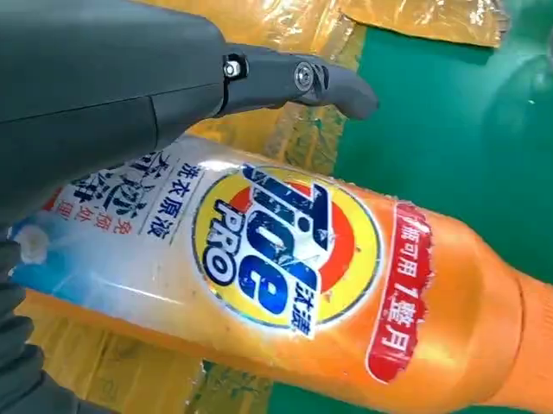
Prompt: Tell me which of the orange plastic detergent bottle at [316, 285] and the point at [295, 157] sits nearer to the lens. Answer in a sentence.
Response: Out of the orange plastic detergent bottle at [316, 285] and the point at [295, 157], closest to the camera is the orange plastic detergent bottle at [316, 285].

Prompt: closer to camera: the point at [289, 304] or the point at [473, 83]? Answer in a sentence.
Response: Of the point at [289, 304] and the point at [473, 83], the lower depth value goes to the point at [289, 304].

Prompt: Which is nearer to the camera, would you say: the point at [400, 191] or the point at [191, 291]? Answer in a sentence.
Response: In the comparison between the point at [400, 191] and the point at [191, 291], the closer to the camera is the point at [191, 291].

Prompt: How much distance separates the camera from the point at [206, 247]? Answer in a sentence.
Response: The point at [206, 247] is at a depth of 12.1 centimeters.

Prompt: Calculate the distance from the orange plastic detergent bottle at [316, 285] to the point at [289, 237]. Answer in a sentence.
Response: As the crow flies, the orange plastic detergent bottle at [316, 285] to the point at [289, 237] is 1.8 centimeters.

